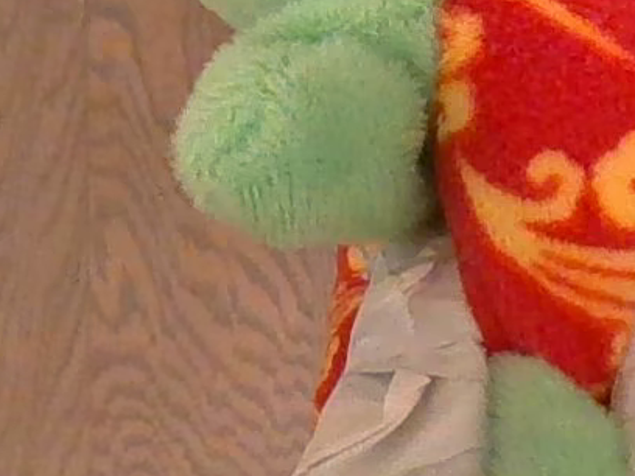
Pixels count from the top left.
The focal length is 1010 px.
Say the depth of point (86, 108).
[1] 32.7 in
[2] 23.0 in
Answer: [2]
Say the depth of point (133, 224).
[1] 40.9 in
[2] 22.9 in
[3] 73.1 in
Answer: [2]
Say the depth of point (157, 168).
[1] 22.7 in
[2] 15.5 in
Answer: [1]
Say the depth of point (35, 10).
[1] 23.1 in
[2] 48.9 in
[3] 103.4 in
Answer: [1]
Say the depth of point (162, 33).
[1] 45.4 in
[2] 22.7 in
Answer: [2]
